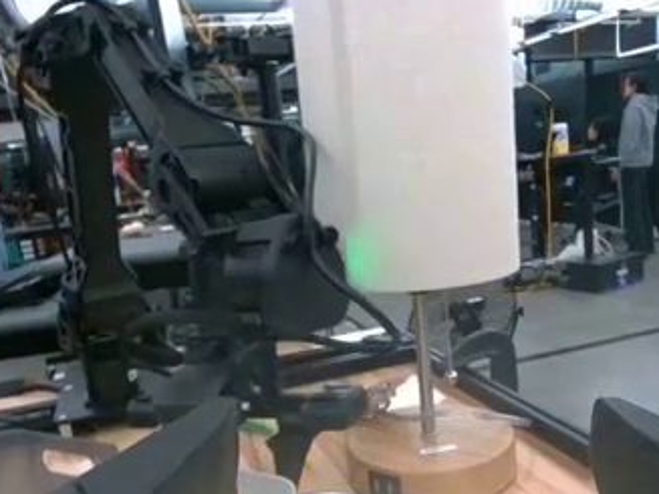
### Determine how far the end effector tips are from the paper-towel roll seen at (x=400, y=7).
0.344 metres

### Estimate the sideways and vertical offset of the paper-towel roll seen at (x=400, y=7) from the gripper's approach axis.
0.015 metres right; 0.092 metres up

